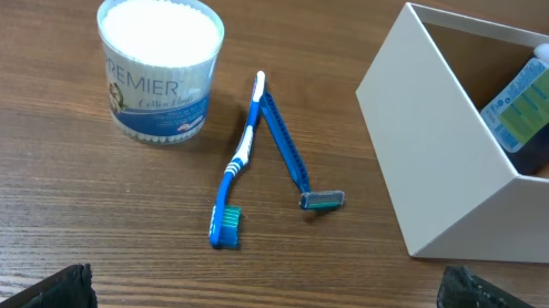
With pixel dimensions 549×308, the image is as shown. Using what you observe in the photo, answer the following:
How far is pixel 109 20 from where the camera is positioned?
0.218 meters

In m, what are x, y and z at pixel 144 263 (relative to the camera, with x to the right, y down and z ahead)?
(-0.077, 0.065, 0.211)

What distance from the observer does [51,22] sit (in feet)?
1.069

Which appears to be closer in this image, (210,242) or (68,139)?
(210,242)

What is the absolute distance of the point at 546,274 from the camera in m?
0.289

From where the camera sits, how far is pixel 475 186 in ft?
0.693

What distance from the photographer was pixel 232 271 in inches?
8.75

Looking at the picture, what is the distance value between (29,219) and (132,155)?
0.075 meters

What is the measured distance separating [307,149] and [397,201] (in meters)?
0.084

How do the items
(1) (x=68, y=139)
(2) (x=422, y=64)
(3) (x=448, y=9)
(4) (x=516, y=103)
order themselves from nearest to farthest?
(1) (x=68, y=139) < (2) (x=422, y=64) < (4) (x=516, y=103) < (3) (x=448, y=9)

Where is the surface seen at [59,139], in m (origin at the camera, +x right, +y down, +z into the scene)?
(-0.152, -0.011, 0.250)

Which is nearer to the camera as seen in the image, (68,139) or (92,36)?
(68,139)

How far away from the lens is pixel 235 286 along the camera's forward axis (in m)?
0.217

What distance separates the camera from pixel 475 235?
238 millimetres

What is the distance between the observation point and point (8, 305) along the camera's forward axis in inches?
2.70

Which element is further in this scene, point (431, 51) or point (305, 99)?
point (305, 99)

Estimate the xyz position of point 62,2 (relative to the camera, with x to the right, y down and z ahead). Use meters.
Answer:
(-0.209, -0.149, 0.350)

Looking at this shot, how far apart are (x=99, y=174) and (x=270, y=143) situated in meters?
0.131

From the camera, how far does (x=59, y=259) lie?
200 millimetres

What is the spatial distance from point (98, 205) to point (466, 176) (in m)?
0.229

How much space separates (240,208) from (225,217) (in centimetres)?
1.2

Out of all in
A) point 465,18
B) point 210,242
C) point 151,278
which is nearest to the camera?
point 151,278

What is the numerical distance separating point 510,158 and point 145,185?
0.344 m
